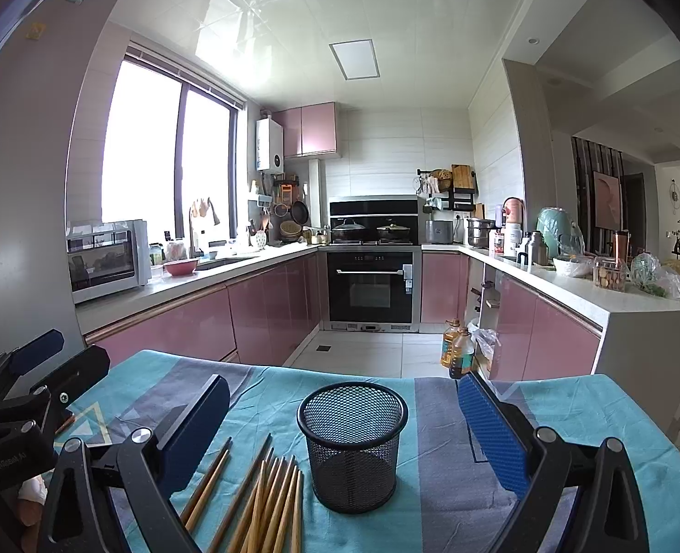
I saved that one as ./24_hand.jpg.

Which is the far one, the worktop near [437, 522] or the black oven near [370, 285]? The black oven is the more distant one.
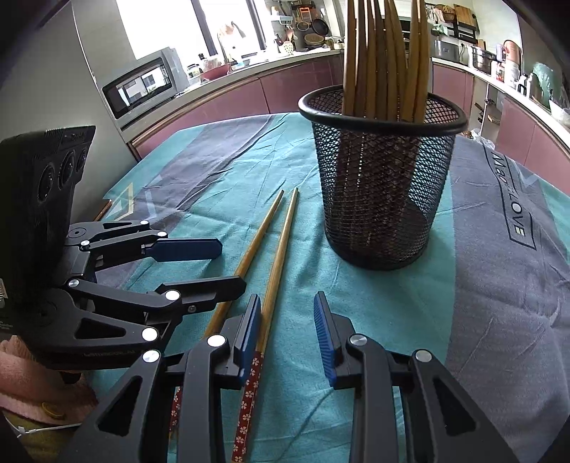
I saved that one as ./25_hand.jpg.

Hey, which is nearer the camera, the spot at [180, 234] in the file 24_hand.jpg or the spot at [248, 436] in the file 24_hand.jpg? The spot at [248, 436] in the file 24_hand.jpg is in front.
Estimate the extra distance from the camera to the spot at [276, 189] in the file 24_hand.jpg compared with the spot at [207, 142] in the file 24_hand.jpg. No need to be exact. I'd say 3ft.
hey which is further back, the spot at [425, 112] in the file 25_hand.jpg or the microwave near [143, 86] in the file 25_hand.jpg The microwave near [143, 86] in the file 25_hand.jpg is more distant.
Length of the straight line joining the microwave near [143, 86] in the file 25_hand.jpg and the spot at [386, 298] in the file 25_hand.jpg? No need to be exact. Looks like 3ft.
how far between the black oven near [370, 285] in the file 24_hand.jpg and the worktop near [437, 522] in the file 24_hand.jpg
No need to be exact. That's roughly 8ft.
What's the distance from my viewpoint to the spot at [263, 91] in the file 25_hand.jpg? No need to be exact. It's 3ft away.
